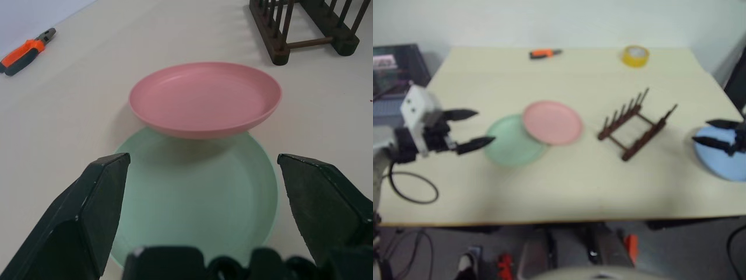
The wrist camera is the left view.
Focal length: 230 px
i need the depth for the spot at [259, 25]
I need it in centimeters. The depth is 39.2cm.
Measure how far the pink plate at [205, 100] and the spot at [307, 58] are from each other. I need it in centimeters. roughly 16.6cm
In this picture, how far from the camera is the pink plate at [205, 100], in centimeters? Maybe 29.4cm.
What is the distance between the camera and the spot at [106, 40], in centimeters? Somewhere near 43.5cm.
How far away from the viewer does the spot at [307, 58] sit, in centimeters? Somewhere near 32.7cm.
Is the spot at [50, 100] in excess of 56cm from the lens? Nope.
What depth would a depth sensor at the camera report for the spot at [247, 227], in centimeters? Close to 20.3cm.
